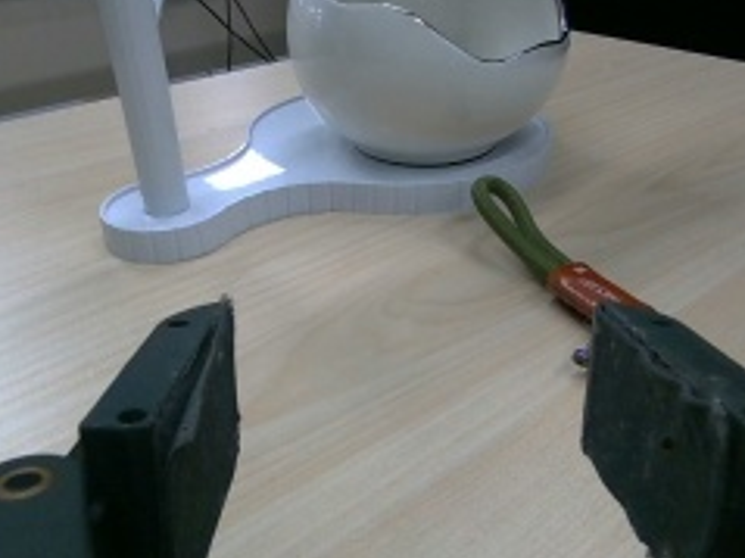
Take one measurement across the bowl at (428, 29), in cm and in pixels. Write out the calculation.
True size ≈ 12.2 cm
Edge pixels: (291, 46), (565, 46)
Size in the image = 565 − 291 = 274 px
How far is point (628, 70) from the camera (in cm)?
50.4
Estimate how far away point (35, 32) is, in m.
1.170
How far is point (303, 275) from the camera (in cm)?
26.9
